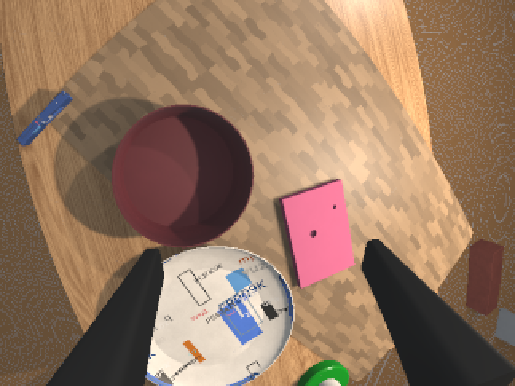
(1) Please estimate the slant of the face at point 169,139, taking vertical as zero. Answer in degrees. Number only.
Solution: 90
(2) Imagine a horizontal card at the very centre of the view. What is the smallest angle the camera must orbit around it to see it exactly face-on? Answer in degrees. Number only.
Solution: 21
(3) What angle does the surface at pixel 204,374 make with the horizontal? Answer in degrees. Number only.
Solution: 24
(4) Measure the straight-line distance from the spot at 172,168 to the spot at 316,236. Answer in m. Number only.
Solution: 0.205
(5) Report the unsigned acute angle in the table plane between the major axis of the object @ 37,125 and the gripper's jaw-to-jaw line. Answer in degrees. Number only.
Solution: 41
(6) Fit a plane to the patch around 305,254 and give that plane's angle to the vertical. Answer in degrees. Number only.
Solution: 90
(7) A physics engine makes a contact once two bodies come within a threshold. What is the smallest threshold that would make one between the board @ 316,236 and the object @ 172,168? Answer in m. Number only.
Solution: 0.061
